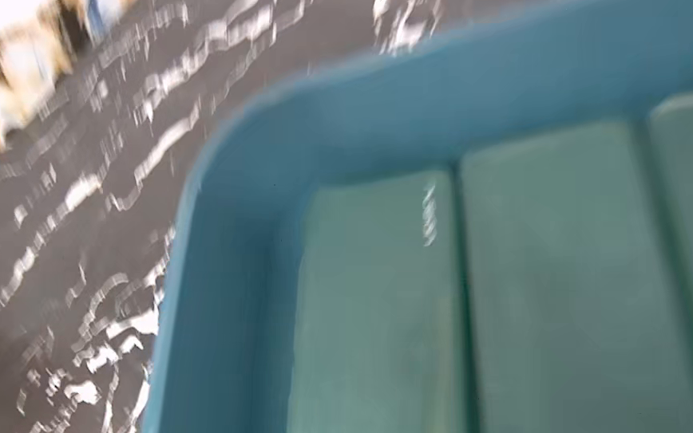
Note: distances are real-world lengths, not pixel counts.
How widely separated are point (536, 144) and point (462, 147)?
0.034 metres

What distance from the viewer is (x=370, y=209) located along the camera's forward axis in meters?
0.241

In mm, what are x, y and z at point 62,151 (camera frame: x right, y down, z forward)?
(-201, -41, 387)

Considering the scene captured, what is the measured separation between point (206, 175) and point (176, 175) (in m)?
0.126

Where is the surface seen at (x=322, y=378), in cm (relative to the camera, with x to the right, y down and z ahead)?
(-1.0, 6.1, 20.7)

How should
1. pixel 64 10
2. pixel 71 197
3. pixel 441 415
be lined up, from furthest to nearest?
pixel 64 10
pixel 71 197
pixel 441 415

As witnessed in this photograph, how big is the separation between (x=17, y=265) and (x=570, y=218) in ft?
1.099

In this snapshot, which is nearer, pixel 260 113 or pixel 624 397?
pixel 624 397

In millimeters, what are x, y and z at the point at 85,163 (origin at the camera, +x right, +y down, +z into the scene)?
(-179, -31, 373)

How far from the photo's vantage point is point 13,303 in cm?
33.5

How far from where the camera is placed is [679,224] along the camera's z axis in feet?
0.603

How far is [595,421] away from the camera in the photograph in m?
0.165

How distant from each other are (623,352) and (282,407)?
137 mm

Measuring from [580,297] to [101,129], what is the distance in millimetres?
331

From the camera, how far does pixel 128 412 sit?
269 millimetres

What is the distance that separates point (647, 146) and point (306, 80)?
134mm

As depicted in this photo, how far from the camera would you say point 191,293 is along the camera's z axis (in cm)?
20.0

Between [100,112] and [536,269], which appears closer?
[536,269]

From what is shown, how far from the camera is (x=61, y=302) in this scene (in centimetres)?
32.2

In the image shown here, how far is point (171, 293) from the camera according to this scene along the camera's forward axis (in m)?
0.191

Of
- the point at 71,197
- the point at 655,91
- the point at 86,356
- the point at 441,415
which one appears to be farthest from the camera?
the point at 71,197

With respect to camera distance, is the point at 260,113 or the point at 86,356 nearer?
the point at 260,113

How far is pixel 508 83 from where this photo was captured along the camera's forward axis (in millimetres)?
218
